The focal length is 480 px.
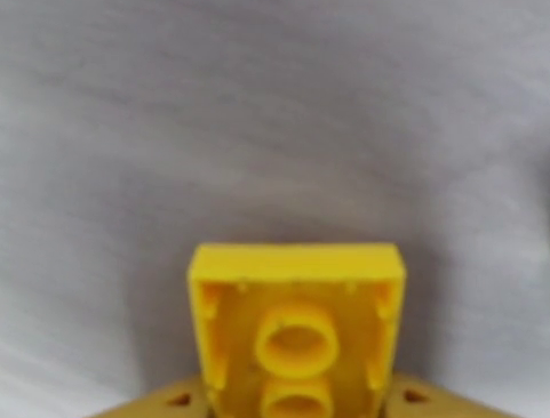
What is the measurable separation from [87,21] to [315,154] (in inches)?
1.66

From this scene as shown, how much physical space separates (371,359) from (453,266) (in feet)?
0.076

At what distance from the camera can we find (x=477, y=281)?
8.4 centimetres

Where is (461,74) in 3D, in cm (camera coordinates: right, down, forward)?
(2.9, -2.1, 6.8)

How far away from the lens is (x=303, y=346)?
7.4cm

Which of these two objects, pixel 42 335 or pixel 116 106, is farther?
pixel 42 335

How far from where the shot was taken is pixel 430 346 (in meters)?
0.090

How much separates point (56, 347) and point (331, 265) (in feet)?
0.215

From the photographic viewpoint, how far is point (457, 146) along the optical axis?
0.073 m

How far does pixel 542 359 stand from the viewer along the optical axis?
3.65 inches

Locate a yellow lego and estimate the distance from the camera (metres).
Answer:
[296, 363], 0.073 metres

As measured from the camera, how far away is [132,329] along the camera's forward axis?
0.297ft

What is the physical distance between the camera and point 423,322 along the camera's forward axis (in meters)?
0.088

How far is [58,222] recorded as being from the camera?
0.081 m

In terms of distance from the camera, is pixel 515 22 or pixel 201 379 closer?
pixel 515 22

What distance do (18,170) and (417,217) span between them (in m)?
0.071

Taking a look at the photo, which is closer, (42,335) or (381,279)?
(381,279)

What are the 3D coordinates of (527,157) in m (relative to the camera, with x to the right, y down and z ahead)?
(0.043, -0.008, 0.074)
